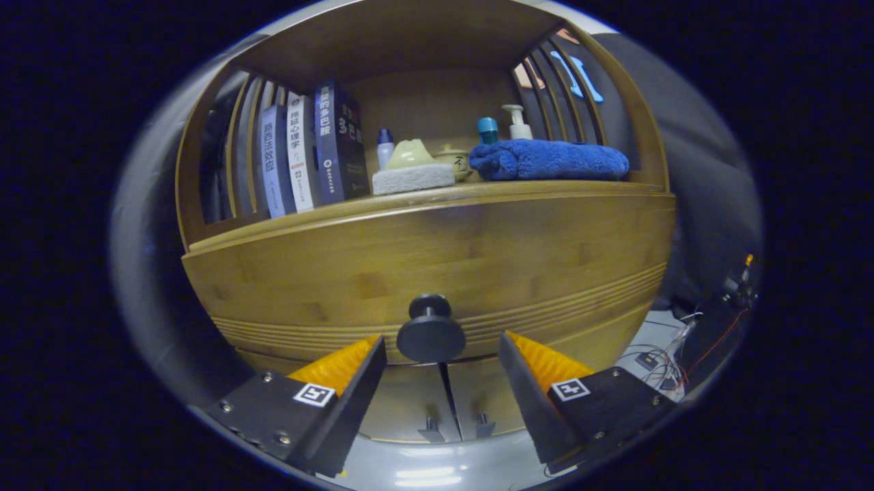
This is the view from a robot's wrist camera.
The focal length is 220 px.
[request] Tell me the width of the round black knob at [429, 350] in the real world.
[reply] 3.2 cm
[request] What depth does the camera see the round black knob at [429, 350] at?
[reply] 11.4 cm
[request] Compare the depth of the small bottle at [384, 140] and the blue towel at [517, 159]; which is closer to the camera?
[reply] The blue towel
